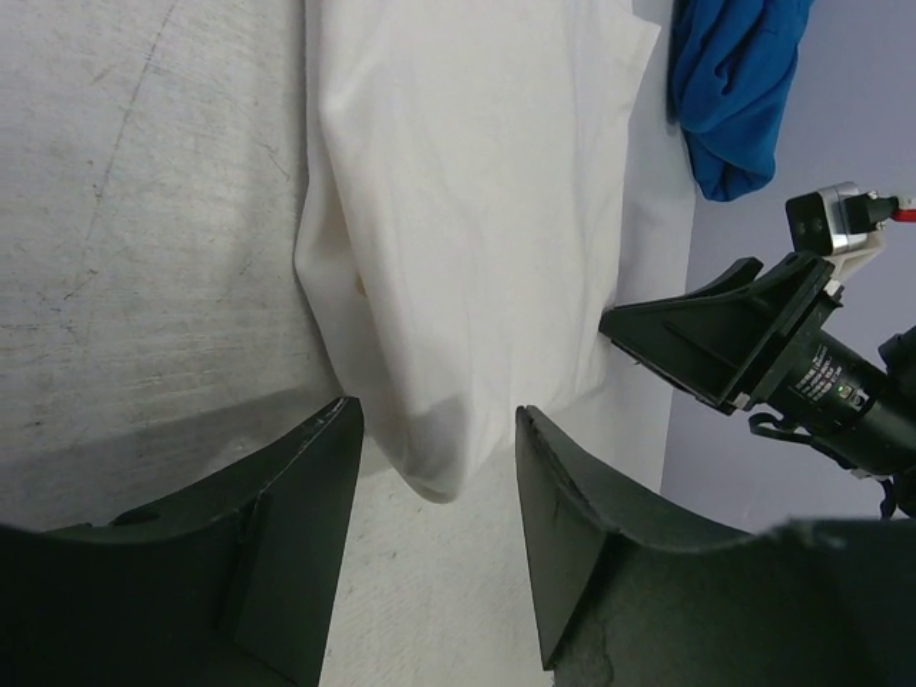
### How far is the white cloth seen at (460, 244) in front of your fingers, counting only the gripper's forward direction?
61 millimetres.

